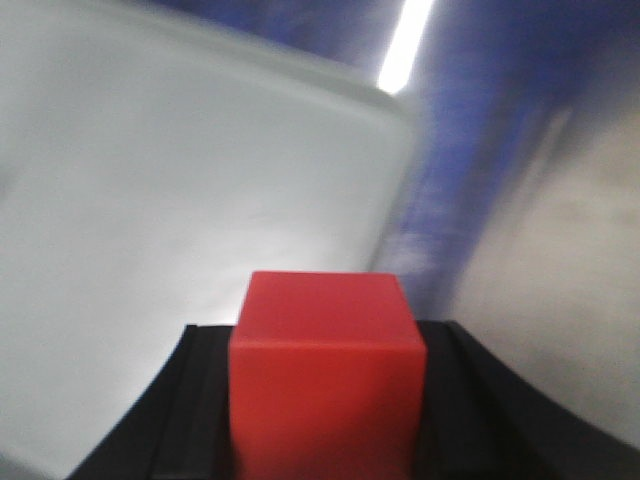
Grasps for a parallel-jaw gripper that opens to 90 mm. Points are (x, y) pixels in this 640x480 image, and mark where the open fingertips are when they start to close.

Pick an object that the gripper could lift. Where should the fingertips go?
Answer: [[319, 104], [342, 60]]

